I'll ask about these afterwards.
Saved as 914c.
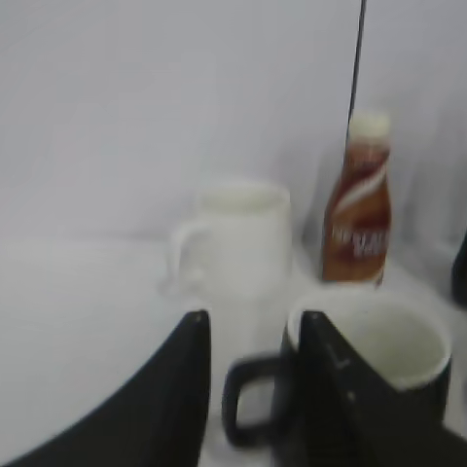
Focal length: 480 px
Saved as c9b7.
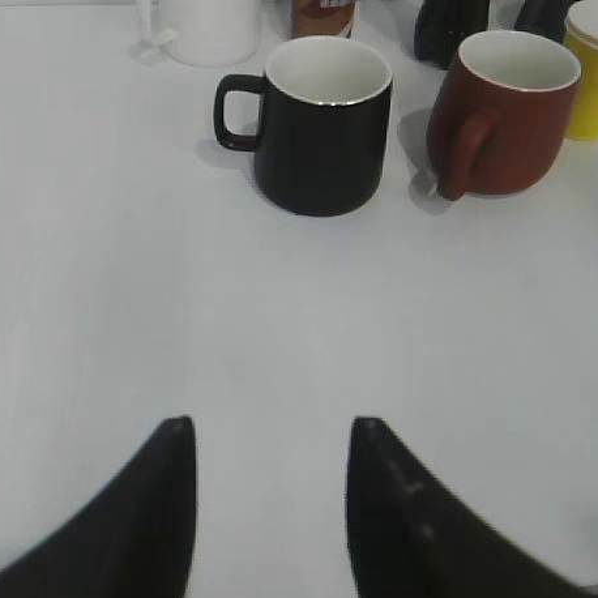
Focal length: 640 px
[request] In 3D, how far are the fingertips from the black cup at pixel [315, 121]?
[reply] Approx. 11.8 inches.
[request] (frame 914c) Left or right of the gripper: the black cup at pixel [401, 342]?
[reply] Right.
